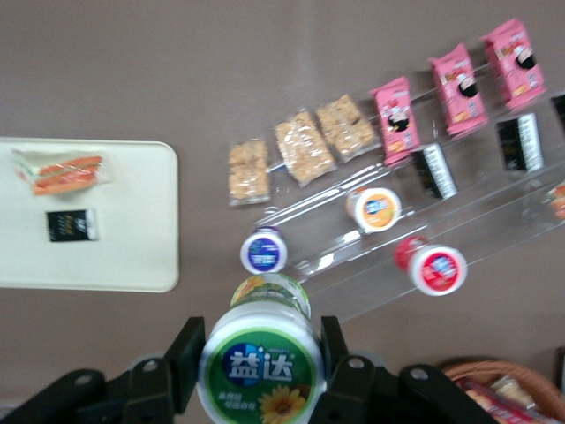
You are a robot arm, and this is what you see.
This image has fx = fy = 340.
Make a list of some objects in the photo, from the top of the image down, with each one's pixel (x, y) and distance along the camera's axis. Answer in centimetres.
pink snack package: [509, 53]; 50.6 cm
pink snack package: [453, 73]; 51.0 cm
pink snack package: [392, 101]; 51.3 cm
wrapped sandwich: [46, 173]; 50.5 cm
orange white gum bottle: [372, 209]; 42.6 cm
white rectangular tray: [136, 249]; 60.9 cm
orange white gum bottle: [435, 269]; 37.1 cm
clear acrylic display rack: [346, 273]; 61.0 cm
brown wicker basket: [547, 398]; 59.2 cm

